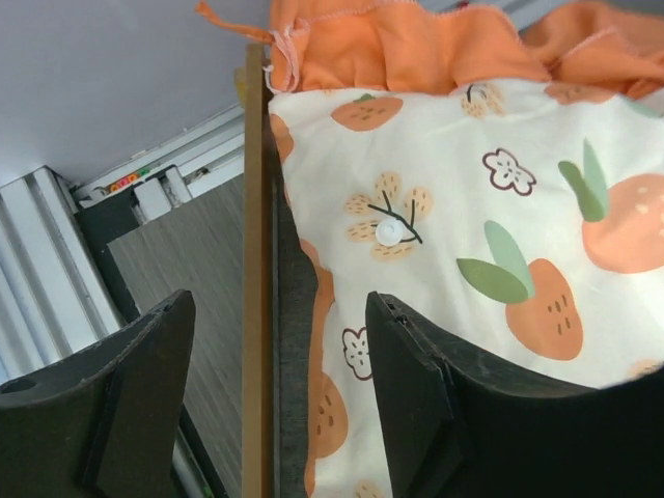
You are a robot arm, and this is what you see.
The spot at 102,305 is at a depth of 32.7 centimeters.
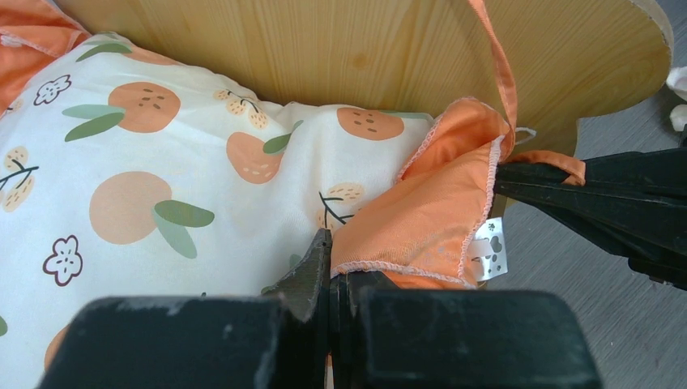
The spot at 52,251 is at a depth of 15.6 centimeters.
